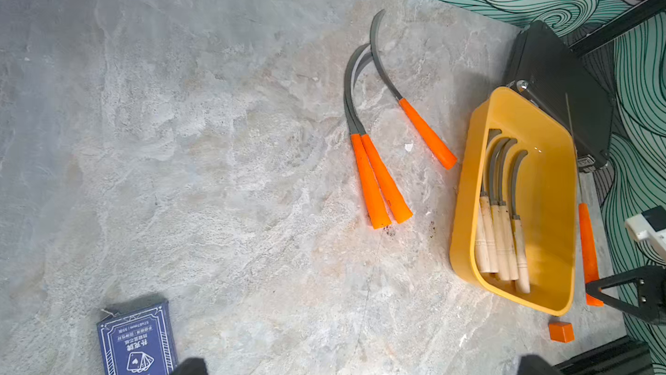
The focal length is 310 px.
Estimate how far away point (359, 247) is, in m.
0.474
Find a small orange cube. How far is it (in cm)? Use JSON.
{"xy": [561, 330], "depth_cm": 60.1}
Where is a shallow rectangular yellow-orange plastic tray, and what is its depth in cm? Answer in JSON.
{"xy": [545, 184], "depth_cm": 66.8}
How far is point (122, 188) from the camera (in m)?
0.359
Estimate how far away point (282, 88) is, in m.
0.468
